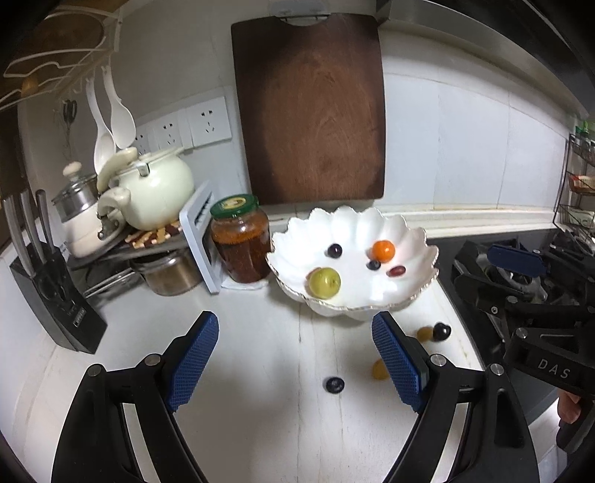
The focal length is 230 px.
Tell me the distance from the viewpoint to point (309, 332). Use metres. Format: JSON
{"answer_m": 0.316}

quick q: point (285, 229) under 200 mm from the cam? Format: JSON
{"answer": false}

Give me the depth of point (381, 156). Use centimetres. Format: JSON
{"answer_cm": 39.1}

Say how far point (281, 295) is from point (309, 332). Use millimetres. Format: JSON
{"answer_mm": 93}

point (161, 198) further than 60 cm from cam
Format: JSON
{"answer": false}

